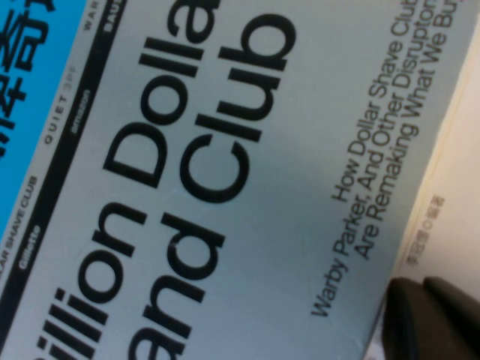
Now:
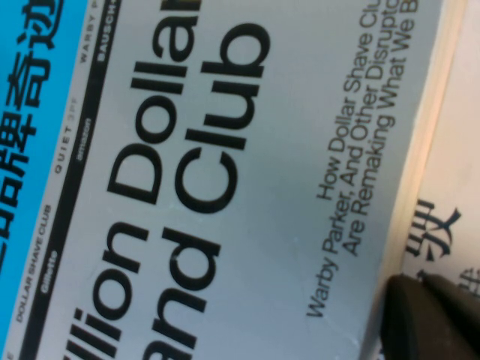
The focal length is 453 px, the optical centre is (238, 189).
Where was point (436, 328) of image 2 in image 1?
on the gripper
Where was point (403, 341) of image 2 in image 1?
on the gripper
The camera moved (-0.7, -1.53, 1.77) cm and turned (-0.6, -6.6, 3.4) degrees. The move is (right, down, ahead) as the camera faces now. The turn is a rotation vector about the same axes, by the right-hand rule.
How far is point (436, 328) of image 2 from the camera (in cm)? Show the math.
Match in image 1: it moves with the camera, so can't triangulate
Depth ≈ 8.9 cm
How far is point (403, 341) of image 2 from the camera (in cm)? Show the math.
Match in image 1: it moves with the camera, so can't triangulate
Depth ≈ 9.6 cm
